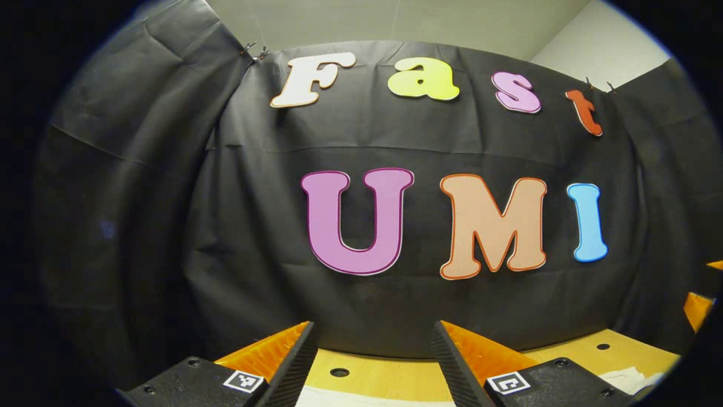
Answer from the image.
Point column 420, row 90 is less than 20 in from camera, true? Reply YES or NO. NO
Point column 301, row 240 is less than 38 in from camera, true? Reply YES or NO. YES
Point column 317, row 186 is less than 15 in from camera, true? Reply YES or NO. NO
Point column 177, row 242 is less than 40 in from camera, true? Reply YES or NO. YES
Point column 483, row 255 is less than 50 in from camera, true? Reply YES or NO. YES
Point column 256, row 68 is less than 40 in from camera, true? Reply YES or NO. YES
